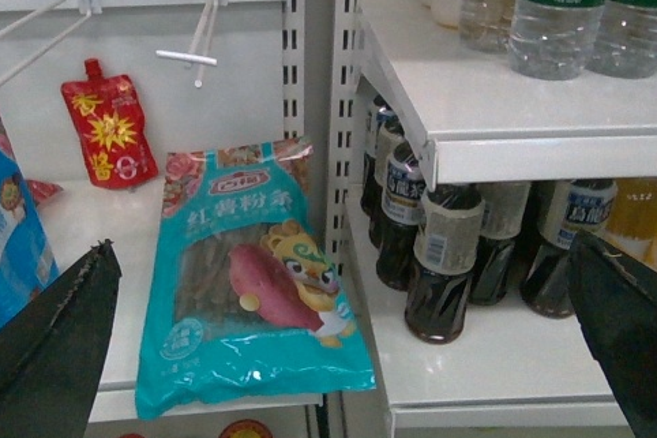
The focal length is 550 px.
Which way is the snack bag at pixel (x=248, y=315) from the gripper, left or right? left
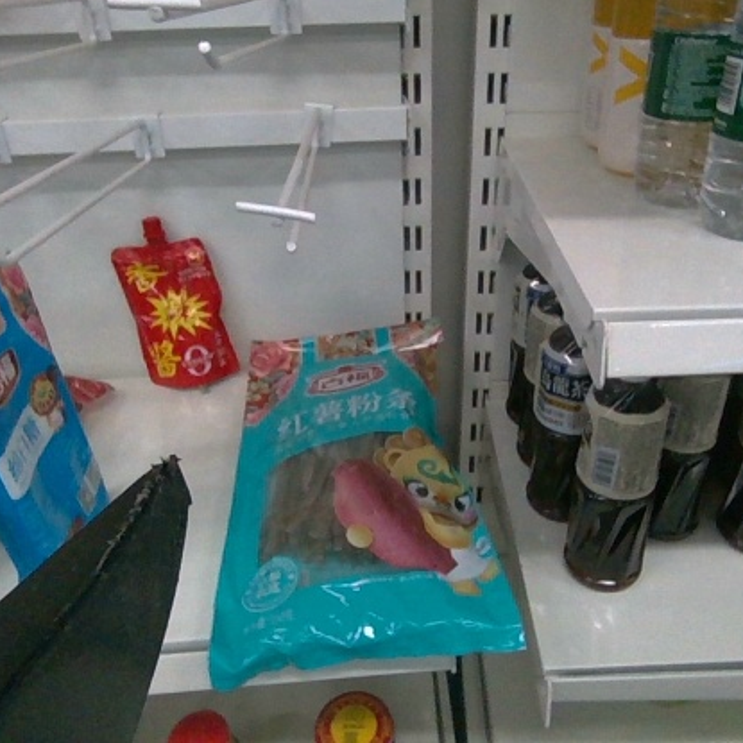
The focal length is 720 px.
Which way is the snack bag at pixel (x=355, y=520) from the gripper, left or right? left
